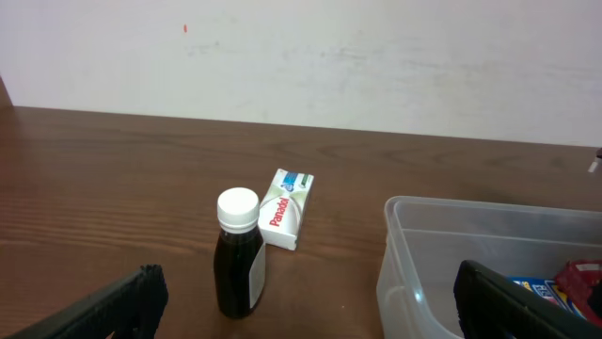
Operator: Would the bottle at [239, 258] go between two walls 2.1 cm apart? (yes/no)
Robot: no
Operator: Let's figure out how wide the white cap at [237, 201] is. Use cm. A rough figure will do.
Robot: 3
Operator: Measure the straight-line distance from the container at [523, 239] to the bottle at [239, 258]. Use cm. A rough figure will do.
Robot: 24
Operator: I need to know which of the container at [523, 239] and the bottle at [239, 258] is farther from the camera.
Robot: container
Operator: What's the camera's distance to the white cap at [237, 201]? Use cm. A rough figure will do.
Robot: 22
